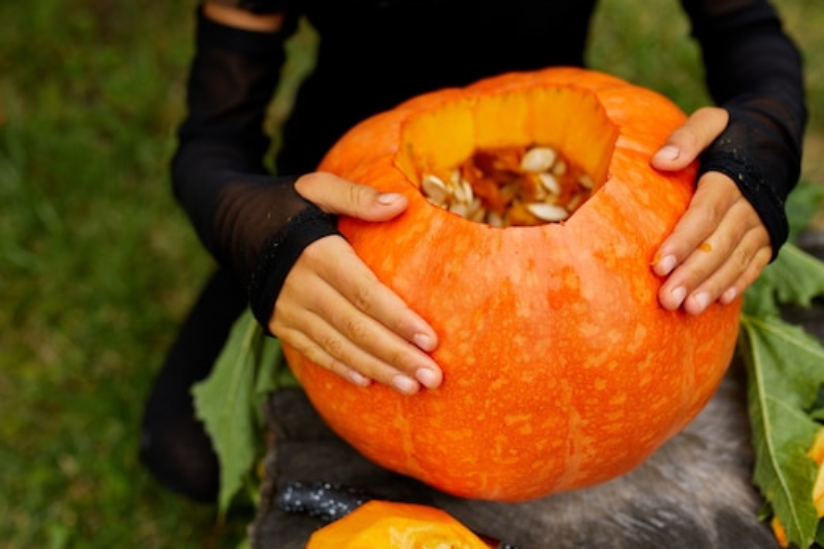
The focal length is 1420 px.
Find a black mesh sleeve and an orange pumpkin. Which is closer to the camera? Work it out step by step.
Black mesh sleeve: pixel (234, 162), depth ≈ 110.8 cm
Orange pumpkin: pixel (529, 296), depth ≈ 87.7 cm
Compare the depths: 87.7 < 110.8
Answer: orange pumpkin
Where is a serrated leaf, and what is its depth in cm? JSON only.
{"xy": [783, 418], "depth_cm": 99.9}
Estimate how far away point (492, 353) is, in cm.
88.4
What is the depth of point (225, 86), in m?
1.123
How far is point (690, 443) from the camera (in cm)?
104.9
